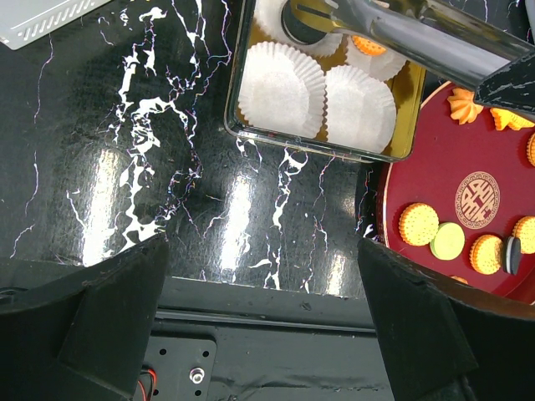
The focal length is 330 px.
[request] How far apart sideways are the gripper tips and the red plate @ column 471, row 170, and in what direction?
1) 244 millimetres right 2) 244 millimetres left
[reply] 1
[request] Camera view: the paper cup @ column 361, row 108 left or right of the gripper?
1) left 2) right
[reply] 2
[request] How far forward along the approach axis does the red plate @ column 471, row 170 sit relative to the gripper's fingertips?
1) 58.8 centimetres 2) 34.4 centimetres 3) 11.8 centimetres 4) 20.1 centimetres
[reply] 4
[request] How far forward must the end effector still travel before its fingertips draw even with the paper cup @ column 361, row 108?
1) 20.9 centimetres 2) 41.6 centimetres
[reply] 1
